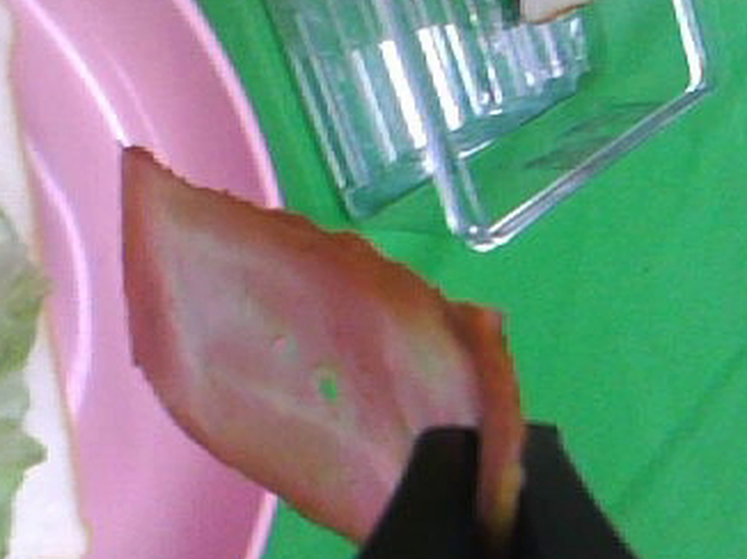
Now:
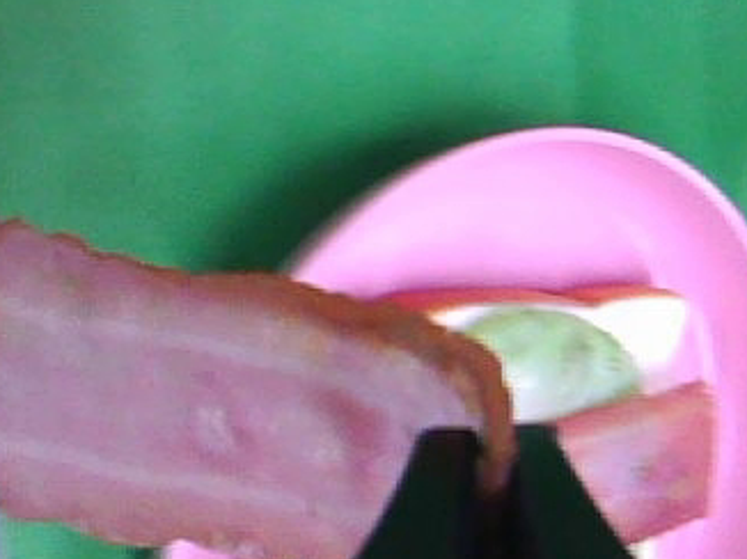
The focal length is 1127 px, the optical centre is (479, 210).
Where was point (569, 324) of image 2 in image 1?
out of view
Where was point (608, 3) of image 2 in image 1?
out of view
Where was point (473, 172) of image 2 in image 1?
out of view
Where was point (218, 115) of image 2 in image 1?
out of view
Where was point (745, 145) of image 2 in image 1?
out of view
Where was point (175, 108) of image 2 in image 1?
out of view
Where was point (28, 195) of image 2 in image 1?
out of view
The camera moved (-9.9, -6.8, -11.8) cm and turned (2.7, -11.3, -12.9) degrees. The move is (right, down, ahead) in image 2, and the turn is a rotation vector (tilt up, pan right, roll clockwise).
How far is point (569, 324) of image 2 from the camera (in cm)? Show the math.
Match in image 1: out of view, so can't triangulate
Estimated depth: about 30.6 cm
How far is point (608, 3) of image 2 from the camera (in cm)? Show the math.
Match in image 1: out of view, so can't triangulate
Estimated depth: about 34.6 cm
